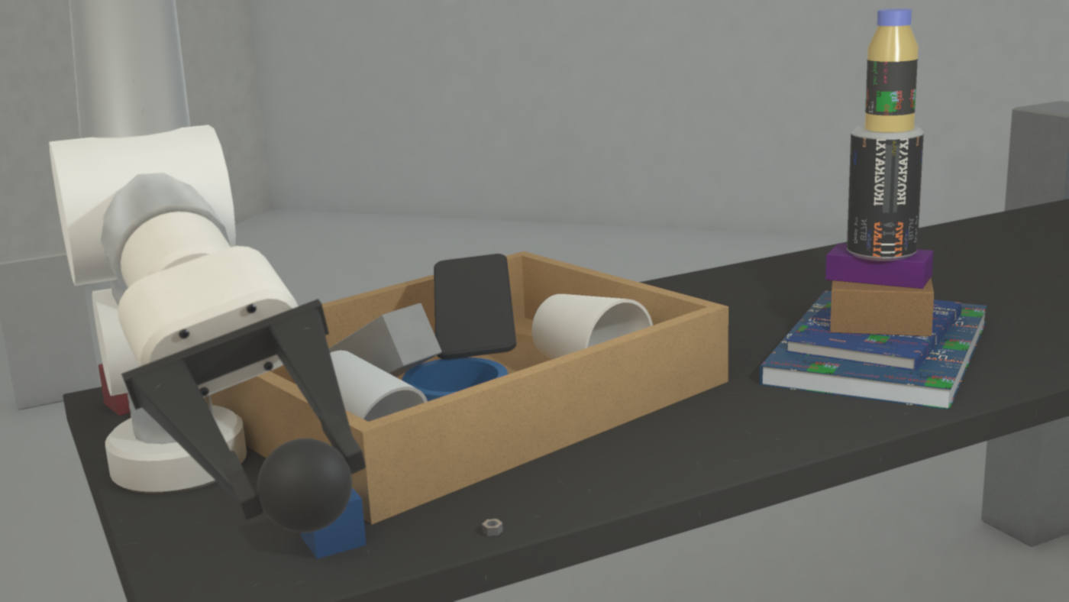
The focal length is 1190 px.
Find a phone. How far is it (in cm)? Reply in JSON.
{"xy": [473, 306], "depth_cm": 112.3}
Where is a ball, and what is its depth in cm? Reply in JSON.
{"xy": [305, 485], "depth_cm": 48.8}
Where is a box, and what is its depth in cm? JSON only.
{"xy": [879, 270], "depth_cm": 114.4}
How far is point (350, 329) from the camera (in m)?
1.186
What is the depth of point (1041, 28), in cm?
392.3
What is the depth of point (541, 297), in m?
1.302
